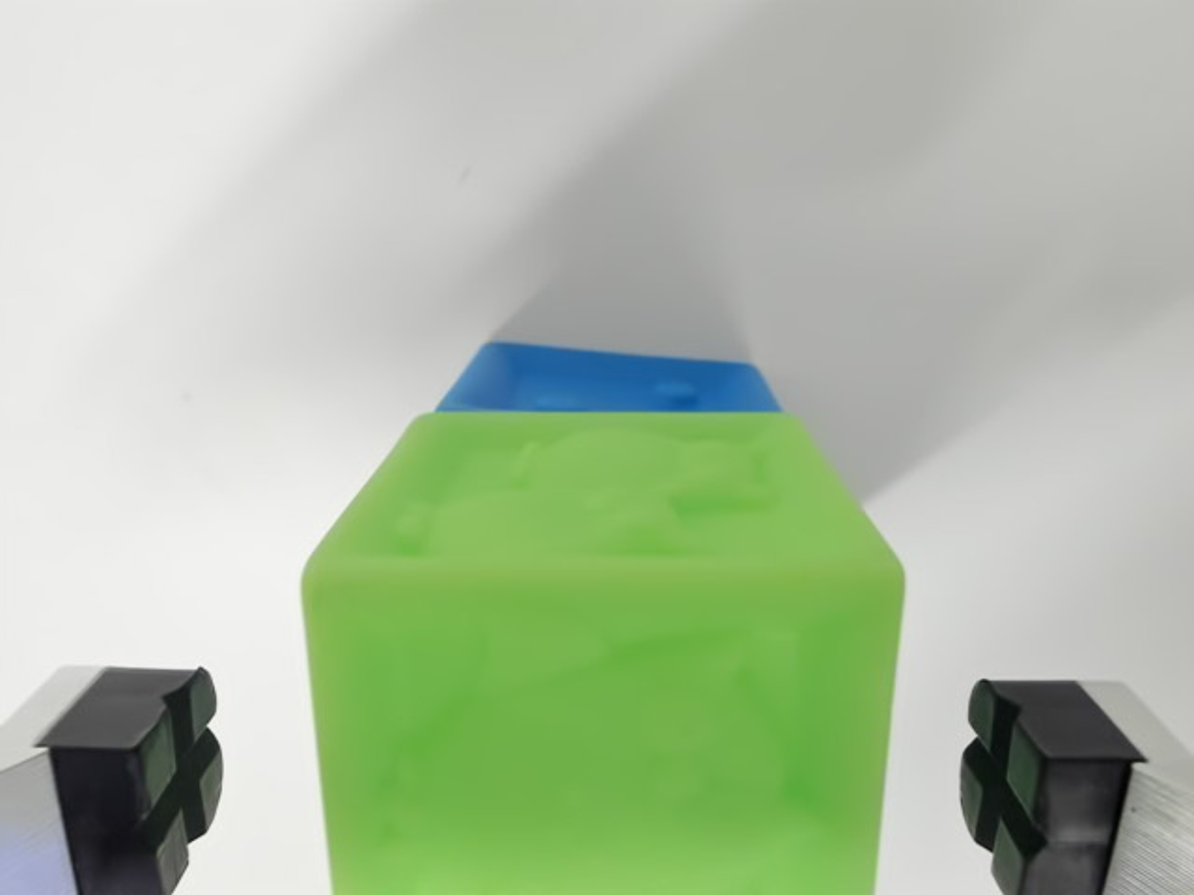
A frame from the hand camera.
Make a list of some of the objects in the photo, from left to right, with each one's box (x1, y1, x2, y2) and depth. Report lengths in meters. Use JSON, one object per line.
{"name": "green block", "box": [304, 414, 903, 895], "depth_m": 0.086}
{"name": "blue block", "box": [438, 343, 780, 412], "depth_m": 0.166}

